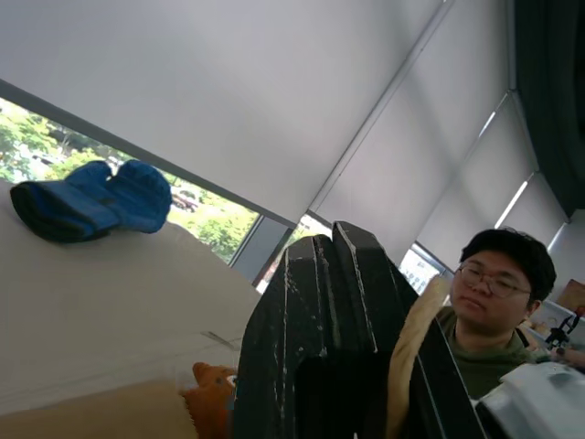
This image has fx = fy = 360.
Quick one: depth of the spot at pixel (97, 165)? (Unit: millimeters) Around 575 millimeters.
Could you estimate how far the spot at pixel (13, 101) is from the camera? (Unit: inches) The depth is 22.9 inches.
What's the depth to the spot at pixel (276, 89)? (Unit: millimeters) About 1037 millimeters.
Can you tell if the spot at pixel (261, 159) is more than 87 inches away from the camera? no
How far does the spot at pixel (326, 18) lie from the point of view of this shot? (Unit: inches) Roughly 41.2 inches.
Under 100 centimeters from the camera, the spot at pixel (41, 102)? yes
